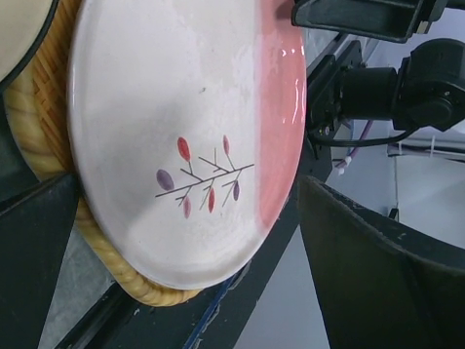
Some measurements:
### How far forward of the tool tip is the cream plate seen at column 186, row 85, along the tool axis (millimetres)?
64 mm

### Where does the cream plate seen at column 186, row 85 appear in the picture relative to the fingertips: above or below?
above

